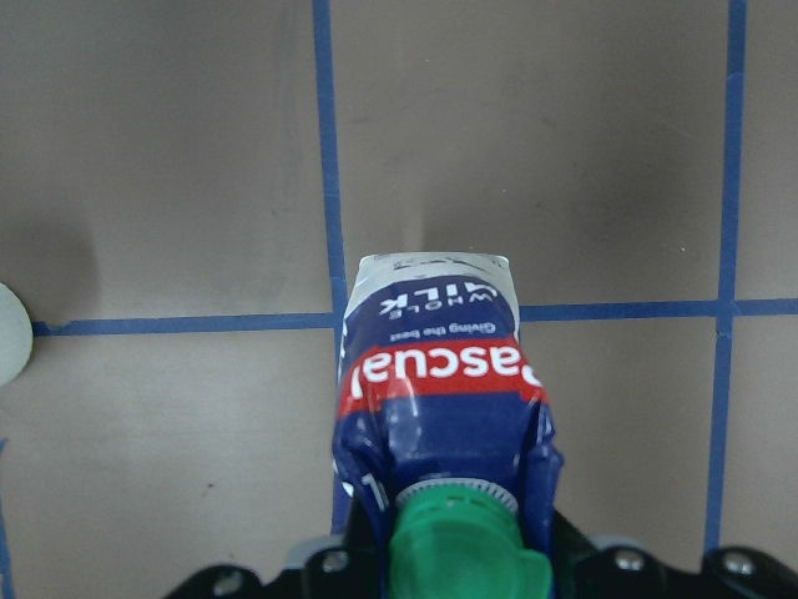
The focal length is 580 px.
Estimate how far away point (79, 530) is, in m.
0.40
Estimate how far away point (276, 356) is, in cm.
37.0
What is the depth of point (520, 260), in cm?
35.5
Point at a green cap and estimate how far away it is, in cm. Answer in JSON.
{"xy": [455, 542], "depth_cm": 12.5}
